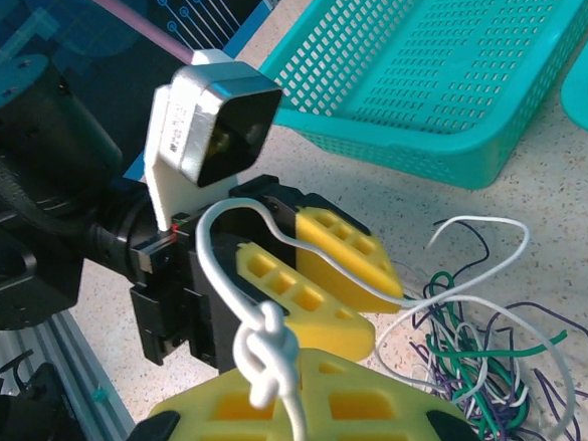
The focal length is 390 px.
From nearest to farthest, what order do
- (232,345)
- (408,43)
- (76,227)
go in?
(232,345), (76,227), (408,43)

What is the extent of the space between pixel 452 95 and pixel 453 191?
0.111 metres

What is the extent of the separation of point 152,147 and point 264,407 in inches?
4.81

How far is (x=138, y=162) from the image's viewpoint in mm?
723

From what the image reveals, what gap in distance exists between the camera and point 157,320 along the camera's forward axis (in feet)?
0.541

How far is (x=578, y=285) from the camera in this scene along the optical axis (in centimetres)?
24.9

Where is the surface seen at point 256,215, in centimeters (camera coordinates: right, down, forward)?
(-1.8, -0.2, 19.4)

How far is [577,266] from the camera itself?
10.04 inches

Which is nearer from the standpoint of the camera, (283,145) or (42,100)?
(42,100)

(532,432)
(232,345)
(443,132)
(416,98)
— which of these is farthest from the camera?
(416,98)

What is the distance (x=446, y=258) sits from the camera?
0.306 metres

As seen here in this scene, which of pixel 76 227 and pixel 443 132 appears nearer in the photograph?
pixel 76 227

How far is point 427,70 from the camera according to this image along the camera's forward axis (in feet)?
1.375

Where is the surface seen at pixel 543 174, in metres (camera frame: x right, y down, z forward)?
(0.192, -0.036, 0.299)

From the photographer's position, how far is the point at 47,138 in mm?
173

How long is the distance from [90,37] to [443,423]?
0.743 metres

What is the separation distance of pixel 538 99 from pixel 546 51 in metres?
0.093

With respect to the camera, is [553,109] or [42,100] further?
[553,109]

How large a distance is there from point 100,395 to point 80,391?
4.1cm

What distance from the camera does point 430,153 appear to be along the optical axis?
238 mm

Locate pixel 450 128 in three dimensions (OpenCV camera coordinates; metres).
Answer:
(0.145, -0.086, 0.363)

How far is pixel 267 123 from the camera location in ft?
0.554

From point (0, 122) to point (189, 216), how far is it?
8.4 cm
